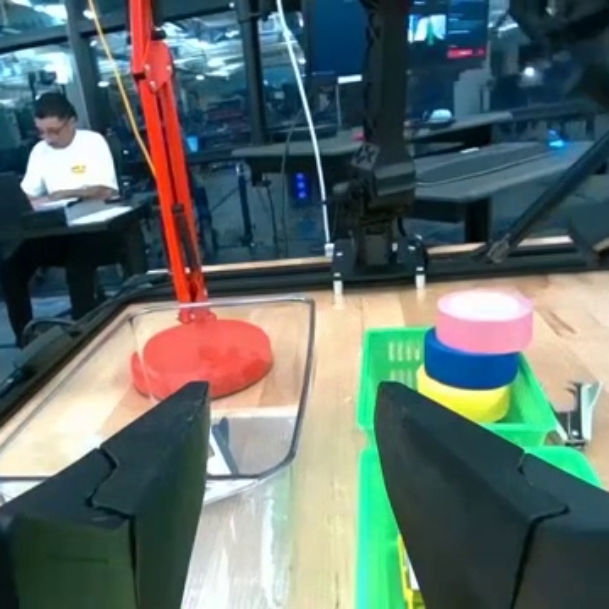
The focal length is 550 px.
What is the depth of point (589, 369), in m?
0.48
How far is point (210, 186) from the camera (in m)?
3.62
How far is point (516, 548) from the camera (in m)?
0.06
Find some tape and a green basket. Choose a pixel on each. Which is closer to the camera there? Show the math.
Tape: pixel (481, 405), depth ~ 37.0 cm
Green basket: pixel (391, 345), depth ~ 46.9 cm
Compare the depths: 37.0 < 46.9
Closer: tape
